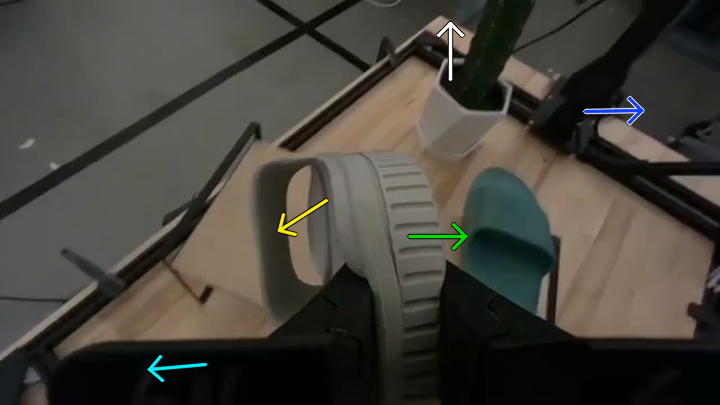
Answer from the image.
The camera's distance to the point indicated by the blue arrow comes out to 88.4 inches.
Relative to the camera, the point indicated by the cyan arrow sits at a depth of 1.4 inches.
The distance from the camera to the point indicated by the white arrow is 37.0 inches.
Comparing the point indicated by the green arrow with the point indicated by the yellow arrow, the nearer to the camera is the point indicated by the yellow arrow.
